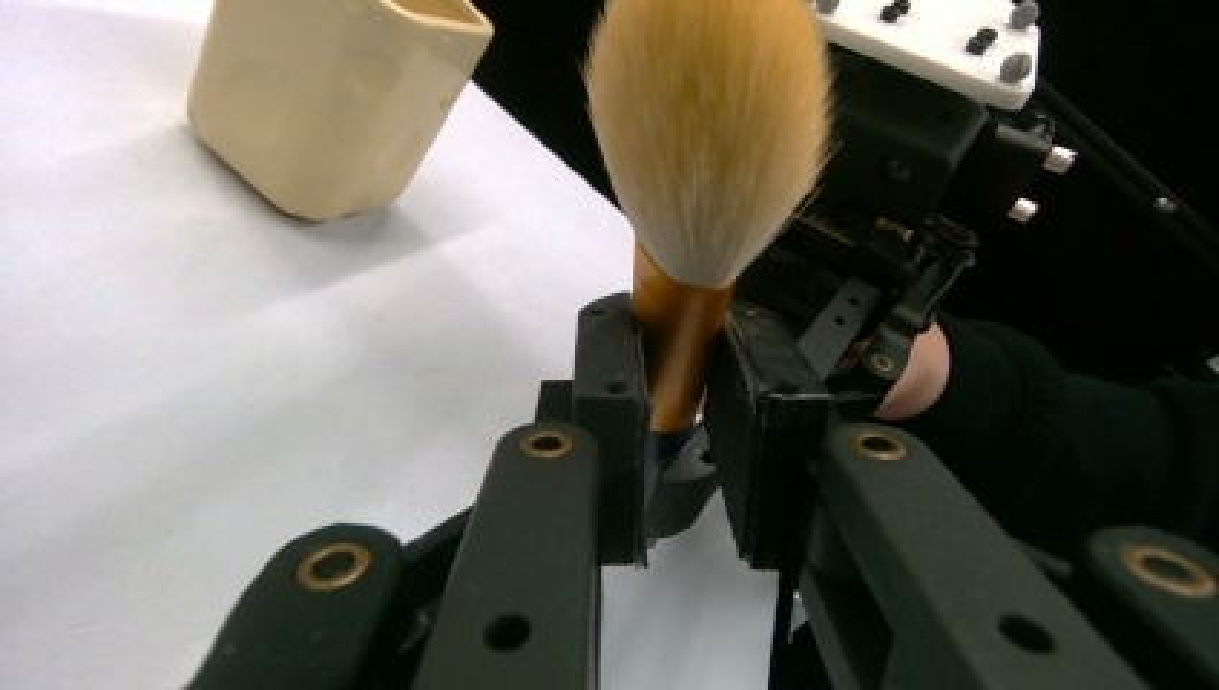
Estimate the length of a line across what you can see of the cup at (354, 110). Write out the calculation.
Actual span ≈ 11.0 cm
Endpoints: (188, 110), (449, 110)
Span in pixels = 449 − 188 = 261 px
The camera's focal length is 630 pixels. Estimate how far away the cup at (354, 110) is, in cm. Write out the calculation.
Depth = focal length × actual span ÷ span in pixels = 630 × 11.0 ÷ 261 = 26.6 cm
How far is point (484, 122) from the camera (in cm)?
48.7
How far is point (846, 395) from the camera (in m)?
0.151
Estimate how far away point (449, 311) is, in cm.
31.0
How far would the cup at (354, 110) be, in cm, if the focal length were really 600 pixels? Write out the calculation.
Depth = focal length × actual span ÷ span in pixels = 600 × 11.0 ÷ 261 = 25.3 cm
